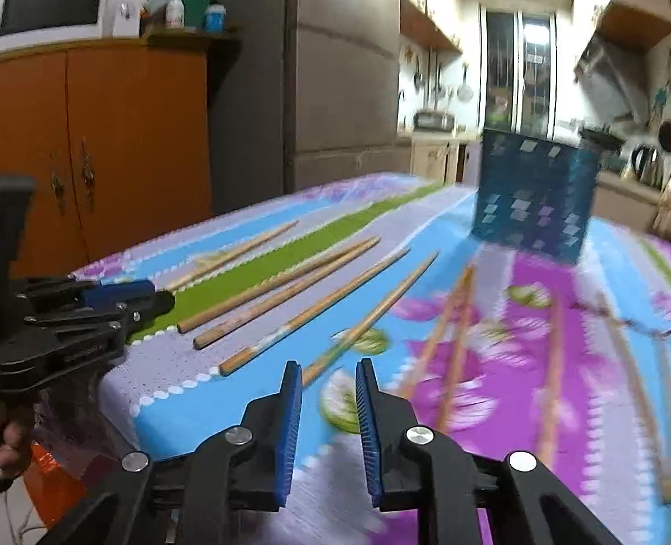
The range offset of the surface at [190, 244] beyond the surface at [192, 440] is 23.0 cm.
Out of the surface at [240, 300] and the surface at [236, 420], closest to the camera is the surface at [236, 420].
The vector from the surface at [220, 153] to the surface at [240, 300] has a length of 90.3 cm.
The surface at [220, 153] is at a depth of 100.3 cm.
